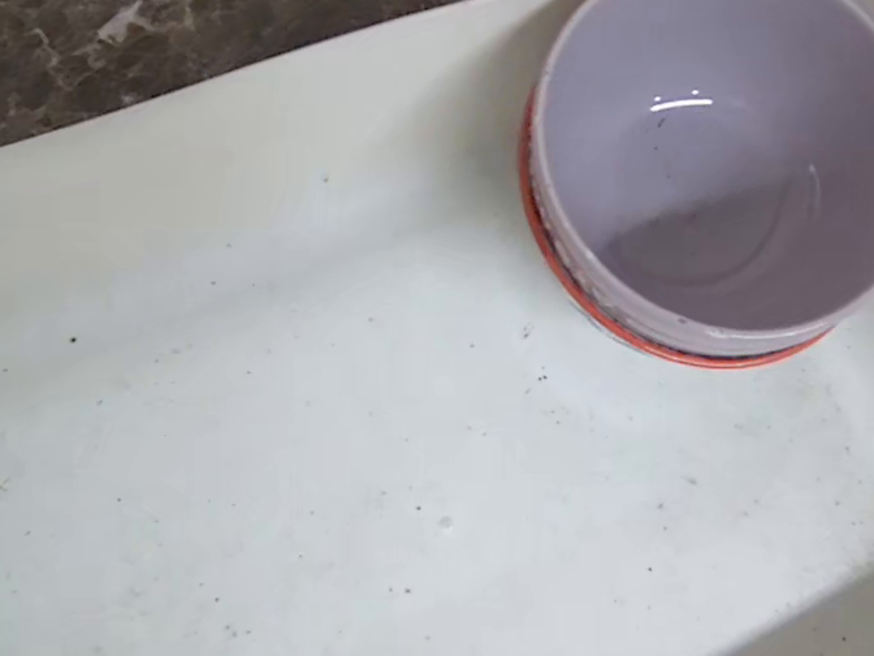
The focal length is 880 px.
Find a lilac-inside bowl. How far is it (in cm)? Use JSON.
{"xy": [730, 156], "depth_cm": 29.6}
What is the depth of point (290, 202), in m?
0.300
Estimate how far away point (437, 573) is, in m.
0.280
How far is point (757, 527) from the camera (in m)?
0.301
